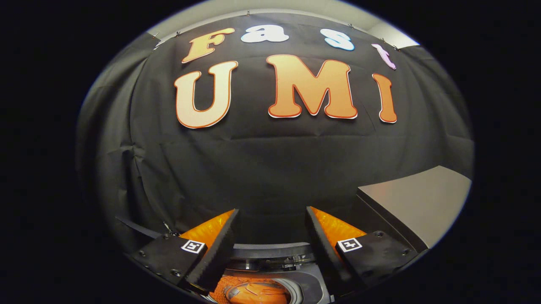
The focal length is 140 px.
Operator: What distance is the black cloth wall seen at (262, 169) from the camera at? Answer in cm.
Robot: Approximately 53cm.
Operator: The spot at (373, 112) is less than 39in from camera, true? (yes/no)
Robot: Yes.
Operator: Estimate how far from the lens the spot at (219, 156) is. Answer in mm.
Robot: Approximately 520mm.
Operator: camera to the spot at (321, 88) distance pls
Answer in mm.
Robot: Approximately 447mm.
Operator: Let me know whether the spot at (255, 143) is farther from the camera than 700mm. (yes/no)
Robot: No.
